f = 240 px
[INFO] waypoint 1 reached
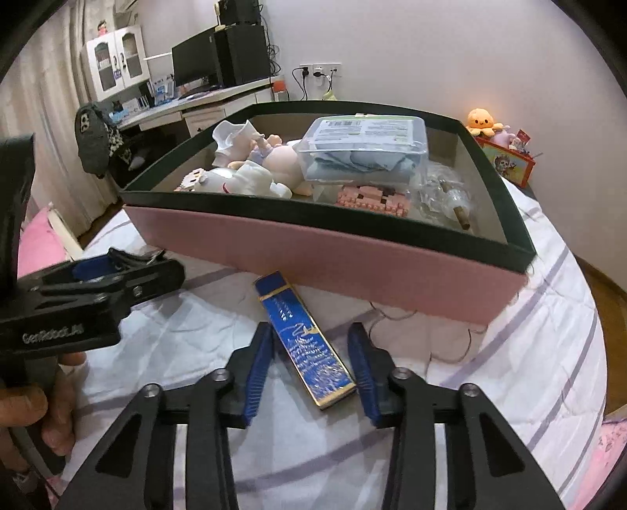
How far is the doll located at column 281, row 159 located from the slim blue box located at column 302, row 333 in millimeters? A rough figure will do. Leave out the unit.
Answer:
135
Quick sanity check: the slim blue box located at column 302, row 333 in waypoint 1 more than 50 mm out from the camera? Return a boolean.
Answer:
true
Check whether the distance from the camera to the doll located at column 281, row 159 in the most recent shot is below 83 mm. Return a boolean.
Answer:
false
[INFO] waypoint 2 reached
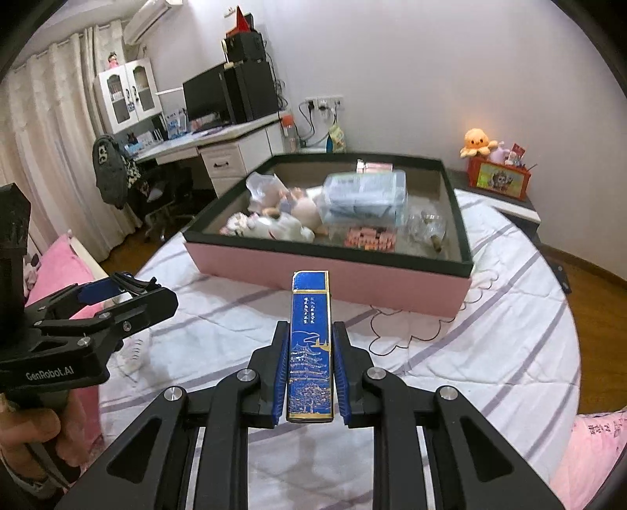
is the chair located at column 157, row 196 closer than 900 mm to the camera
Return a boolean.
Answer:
false
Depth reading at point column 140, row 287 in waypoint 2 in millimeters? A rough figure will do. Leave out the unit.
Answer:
137
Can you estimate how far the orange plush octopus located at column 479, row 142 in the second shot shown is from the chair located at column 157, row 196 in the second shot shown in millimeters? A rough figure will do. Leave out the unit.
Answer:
2096
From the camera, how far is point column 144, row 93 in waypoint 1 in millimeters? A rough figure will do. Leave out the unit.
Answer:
1458
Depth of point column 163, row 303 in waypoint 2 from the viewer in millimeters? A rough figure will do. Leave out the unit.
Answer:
120
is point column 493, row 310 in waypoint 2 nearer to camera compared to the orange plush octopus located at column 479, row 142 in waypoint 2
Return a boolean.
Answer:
true
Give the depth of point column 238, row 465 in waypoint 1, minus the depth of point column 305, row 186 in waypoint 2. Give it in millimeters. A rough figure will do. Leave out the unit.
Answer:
-307
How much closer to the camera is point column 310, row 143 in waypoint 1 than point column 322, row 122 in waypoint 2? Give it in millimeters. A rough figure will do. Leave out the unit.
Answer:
1130
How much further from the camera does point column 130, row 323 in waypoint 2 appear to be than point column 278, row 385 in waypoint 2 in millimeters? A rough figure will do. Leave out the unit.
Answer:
22
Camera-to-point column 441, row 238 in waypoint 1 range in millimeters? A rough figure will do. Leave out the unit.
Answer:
88
